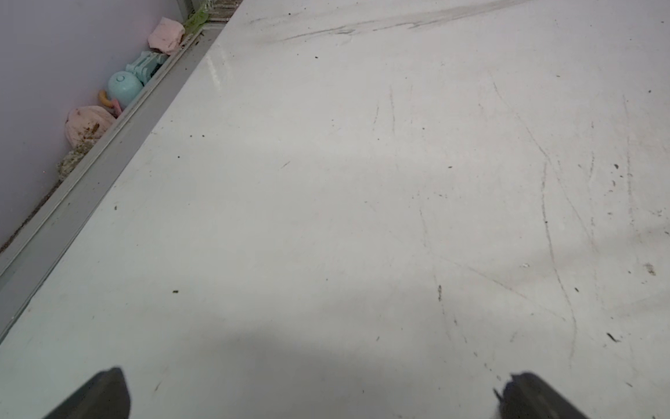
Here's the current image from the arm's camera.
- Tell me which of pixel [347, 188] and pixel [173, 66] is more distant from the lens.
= pixel [173, 66]
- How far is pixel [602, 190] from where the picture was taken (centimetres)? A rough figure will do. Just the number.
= 22
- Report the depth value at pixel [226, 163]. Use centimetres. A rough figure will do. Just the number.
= 25
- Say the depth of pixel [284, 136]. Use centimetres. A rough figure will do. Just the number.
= 26
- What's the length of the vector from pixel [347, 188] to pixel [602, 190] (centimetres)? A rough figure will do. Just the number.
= 14
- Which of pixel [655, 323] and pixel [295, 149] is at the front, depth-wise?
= pixel [655, 323]
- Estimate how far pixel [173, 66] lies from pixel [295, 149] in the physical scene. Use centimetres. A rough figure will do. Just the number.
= 19
